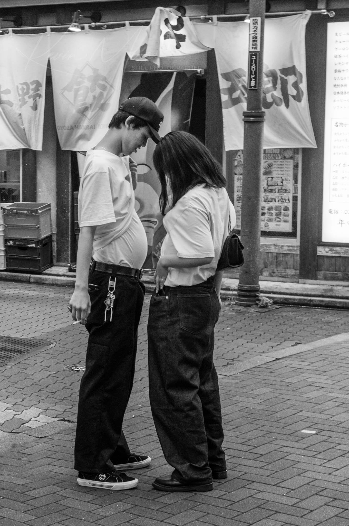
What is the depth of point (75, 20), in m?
11.586
